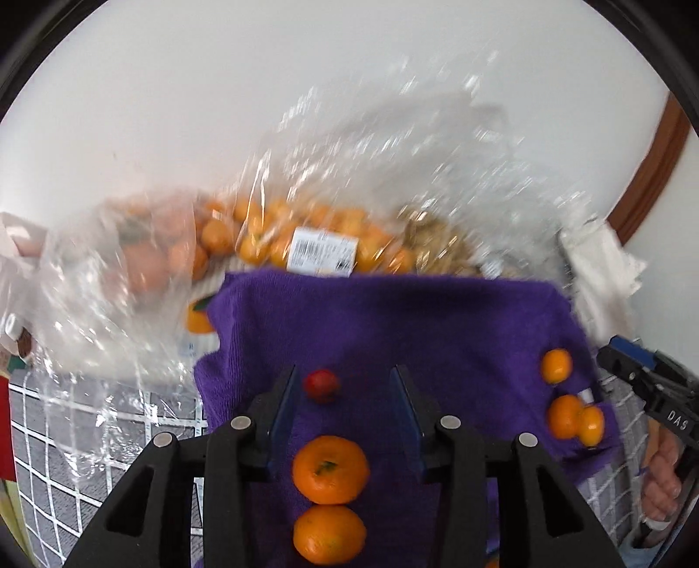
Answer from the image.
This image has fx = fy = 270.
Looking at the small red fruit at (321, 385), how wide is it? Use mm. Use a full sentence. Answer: The breadth of the small red fruit at (321, 385) is about 23 mm.
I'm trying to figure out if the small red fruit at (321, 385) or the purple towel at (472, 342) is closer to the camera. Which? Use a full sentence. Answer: In the depth comparison of the small red fruit at (321, 385) and the purple towel at (472, 342), the closer one is the small red fruit.
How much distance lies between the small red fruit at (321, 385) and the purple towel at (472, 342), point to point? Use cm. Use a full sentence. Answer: A string stretched from the small red fruit at (321, 385) to the purple towel at (472, 342) would measure 14.1 cm.
